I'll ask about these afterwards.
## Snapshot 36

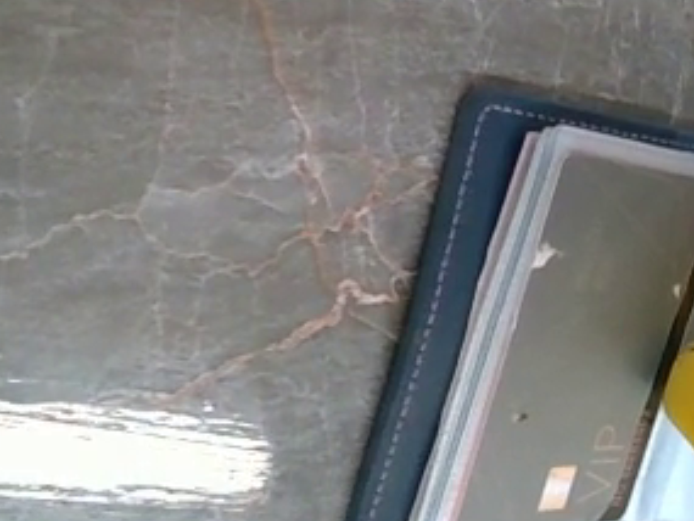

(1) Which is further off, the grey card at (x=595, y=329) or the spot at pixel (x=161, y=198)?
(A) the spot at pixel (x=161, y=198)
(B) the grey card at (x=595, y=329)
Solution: (B) the grey card at (x=595, y=329)
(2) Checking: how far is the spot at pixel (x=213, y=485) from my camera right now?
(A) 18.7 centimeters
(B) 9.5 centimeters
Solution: (A) 18.7 centimeters
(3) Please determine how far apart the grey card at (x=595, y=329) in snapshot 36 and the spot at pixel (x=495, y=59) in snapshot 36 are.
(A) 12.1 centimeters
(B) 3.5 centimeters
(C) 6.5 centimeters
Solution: (C) 6.5 centimeters
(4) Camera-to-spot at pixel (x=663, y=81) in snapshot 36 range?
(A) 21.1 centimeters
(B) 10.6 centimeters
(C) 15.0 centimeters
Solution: (A) 21.1 centimeters
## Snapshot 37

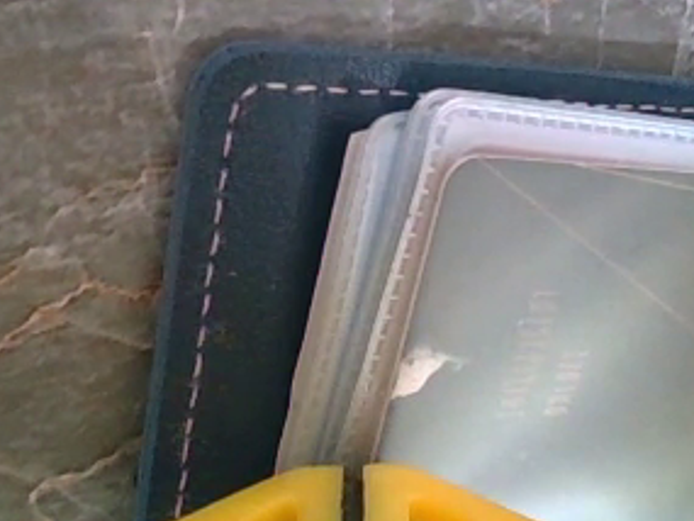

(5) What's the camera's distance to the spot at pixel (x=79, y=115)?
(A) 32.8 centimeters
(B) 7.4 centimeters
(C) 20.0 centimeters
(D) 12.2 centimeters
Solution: (B) 7.4 centimeters
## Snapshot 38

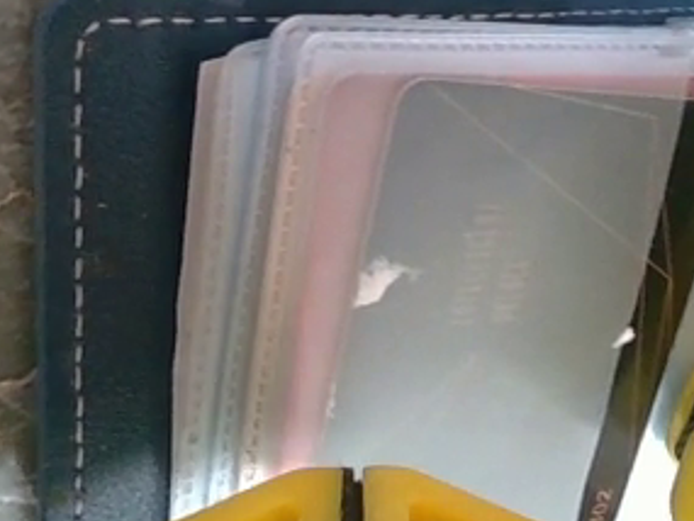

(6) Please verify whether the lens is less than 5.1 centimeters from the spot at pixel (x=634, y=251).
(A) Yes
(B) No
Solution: (B) No
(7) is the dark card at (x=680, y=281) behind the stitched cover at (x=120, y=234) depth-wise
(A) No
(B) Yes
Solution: (B) Yes
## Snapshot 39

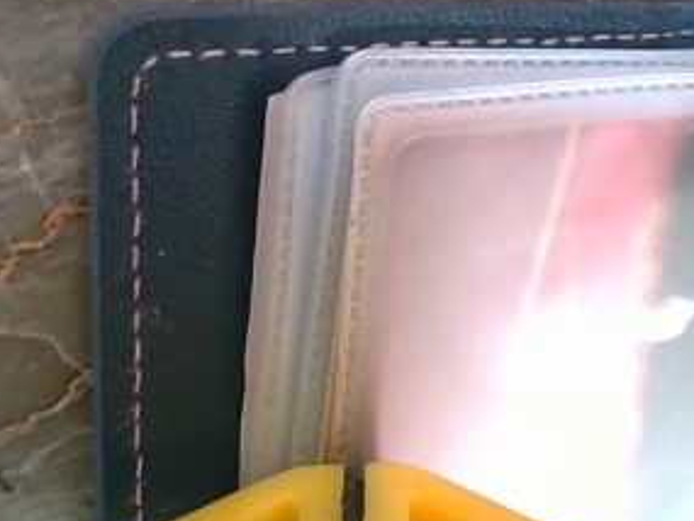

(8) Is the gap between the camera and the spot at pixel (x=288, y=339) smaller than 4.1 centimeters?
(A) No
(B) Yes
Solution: (A) No
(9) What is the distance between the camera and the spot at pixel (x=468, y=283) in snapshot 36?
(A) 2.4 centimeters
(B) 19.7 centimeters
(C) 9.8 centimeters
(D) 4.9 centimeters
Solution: (B) 19.7 centimeters
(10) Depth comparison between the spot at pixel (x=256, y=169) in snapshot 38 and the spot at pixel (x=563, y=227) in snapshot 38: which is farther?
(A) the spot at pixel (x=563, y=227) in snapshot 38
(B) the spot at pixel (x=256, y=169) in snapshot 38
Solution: (A) the spot at pixel (x=563, y=227) in snapshot 38
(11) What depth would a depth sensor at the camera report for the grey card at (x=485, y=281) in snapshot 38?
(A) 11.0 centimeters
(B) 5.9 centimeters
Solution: (A) 11.0 centimeters
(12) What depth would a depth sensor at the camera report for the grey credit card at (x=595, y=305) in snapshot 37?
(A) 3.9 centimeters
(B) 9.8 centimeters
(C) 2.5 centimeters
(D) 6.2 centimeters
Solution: (B) 9.8 centimeters
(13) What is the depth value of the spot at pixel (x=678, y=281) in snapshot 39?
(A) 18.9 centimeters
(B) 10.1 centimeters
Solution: (B) 10.1 centimeters
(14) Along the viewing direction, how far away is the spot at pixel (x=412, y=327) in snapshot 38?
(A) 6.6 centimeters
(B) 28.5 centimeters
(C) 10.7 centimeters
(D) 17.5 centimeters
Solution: (C) 10.7 centimeters
